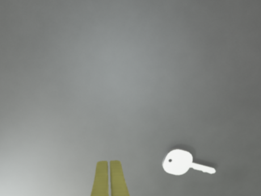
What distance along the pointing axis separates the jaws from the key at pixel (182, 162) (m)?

About 0.065 meters.

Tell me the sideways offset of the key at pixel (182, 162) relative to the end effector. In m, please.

0.072 meters right, roughly.

